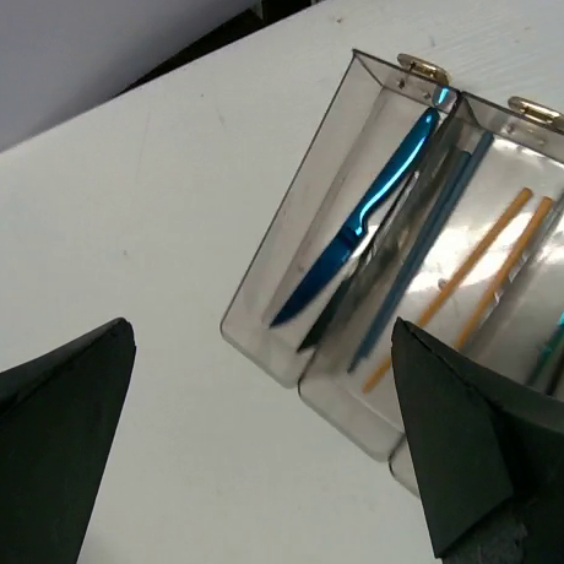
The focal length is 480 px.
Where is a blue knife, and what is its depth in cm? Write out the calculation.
Position in the image: (408, 153)
Endpoints: (289, 319), (437, 114)
Size in the image = √((437 - 289)² + (319 - 114)²) = 253 px
True size ≈ 19.8 cm
Depth = focal length · true size / size in the image = 480 · 19.8 / 253 = 37.6 cm
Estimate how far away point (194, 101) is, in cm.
46.1
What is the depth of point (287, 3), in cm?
41.5
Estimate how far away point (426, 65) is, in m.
0.32
